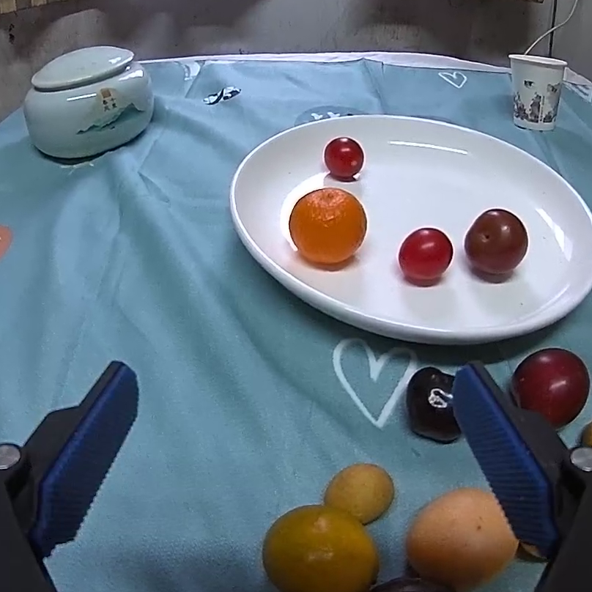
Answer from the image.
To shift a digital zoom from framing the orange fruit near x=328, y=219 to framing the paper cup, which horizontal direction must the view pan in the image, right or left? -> Right.
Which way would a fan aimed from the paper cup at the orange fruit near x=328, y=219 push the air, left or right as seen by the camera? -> Left.
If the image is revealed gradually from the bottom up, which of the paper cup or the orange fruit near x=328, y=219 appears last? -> The paper cup.
